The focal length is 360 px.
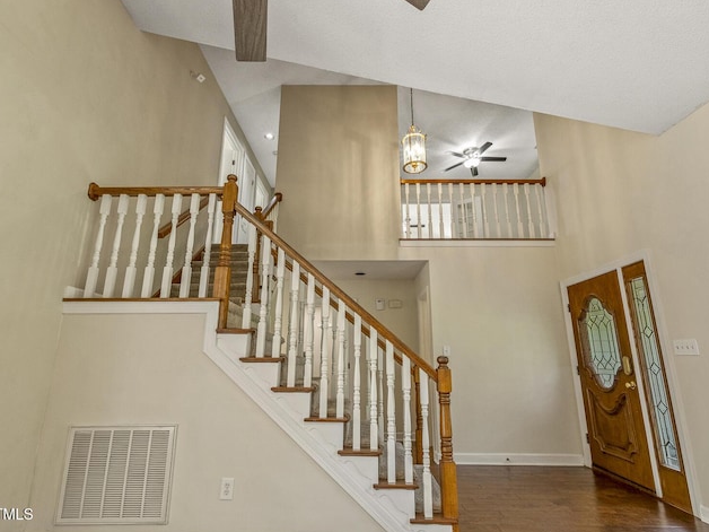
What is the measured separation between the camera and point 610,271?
3.64 m

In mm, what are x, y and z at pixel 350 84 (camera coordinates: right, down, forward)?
(-62, -2781, 5560)

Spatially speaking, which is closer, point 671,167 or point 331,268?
point 671,167

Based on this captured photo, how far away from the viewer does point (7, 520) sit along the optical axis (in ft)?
6.80

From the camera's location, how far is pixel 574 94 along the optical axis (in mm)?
2748

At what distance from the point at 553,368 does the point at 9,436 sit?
4938mm

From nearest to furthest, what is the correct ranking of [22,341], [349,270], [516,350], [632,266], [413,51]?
[22,341]
[413,51]
[632,266]
[516,350]
[349,270]

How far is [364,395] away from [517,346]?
80.0 inches

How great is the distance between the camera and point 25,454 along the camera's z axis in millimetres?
2192

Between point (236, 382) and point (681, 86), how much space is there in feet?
12.0

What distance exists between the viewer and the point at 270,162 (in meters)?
7.60

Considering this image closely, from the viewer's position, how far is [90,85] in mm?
2759

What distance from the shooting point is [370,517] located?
7.40 ft

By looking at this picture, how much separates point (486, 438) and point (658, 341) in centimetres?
206

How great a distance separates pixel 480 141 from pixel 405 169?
242 cm

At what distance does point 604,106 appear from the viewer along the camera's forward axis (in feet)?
9.17

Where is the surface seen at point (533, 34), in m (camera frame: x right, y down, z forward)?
(1.16, -1.51, 2.37)

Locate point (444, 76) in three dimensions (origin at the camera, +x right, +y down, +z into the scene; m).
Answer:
(0.73, -1.54, 2.95)

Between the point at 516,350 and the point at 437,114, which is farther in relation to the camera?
the point at 437,114

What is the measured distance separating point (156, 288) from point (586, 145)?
4.81m

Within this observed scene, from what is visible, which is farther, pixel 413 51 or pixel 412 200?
pixel 412 200

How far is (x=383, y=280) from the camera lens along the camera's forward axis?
5795 millimetres

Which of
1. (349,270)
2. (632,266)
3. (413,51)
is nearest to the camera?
(413,51)
